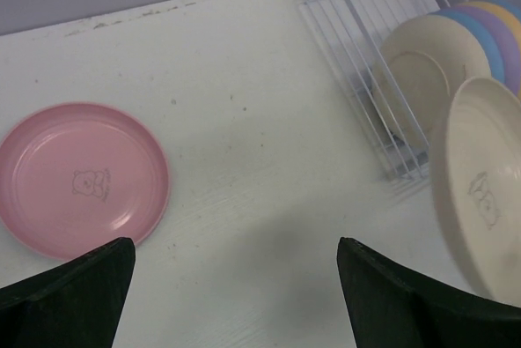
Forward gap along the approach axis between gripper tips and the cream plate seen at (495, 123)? About 18.9 centimetres
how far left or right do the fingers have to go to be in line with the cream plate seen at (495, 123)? 24.6 centimetres to the right
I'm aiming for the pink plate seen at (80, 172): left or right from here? Left
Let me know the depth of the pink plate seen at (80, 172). About 43.7 centimetres
